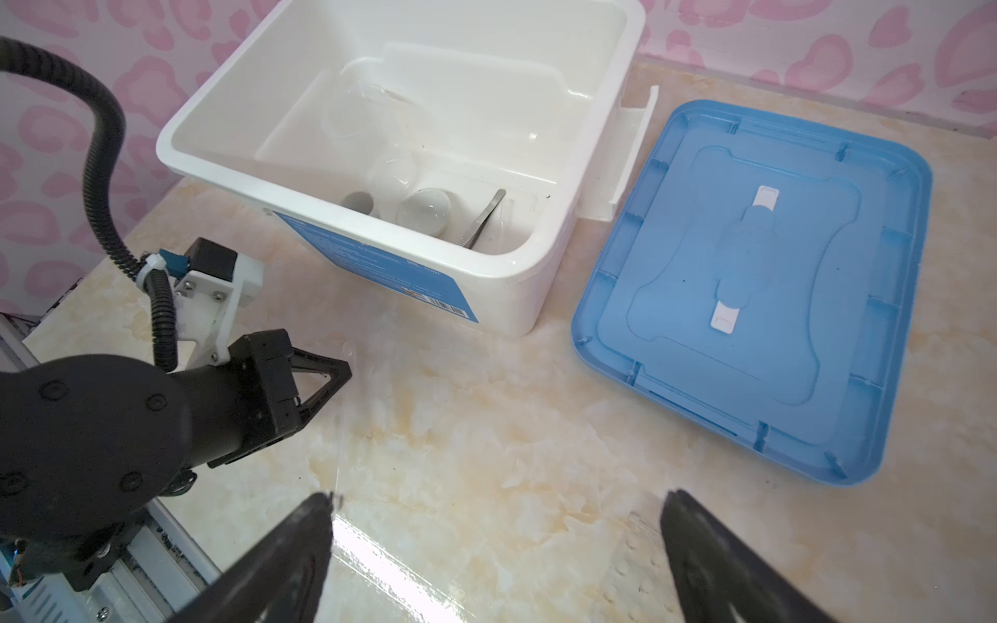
**With pixel x growing to the right, is the blue lid's x-coordinate smaller or larger than the gripper's in the camera image?**
larger

**If the gripper moved sideways into the blue lid, which side of the gripper, left or right, would lead into the contact, as the camera sees it?**
right

